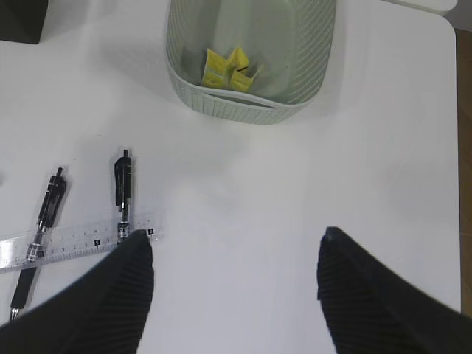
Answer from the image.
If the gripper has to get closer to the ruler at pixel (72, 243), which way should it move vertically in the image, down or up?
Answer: down
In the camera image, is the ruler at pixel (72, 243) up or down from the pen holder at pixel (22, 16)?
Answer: down
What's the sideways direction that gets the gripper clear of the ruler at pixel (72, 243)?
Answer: right
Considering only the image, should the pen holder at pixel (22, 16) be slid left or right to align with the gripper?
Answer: right
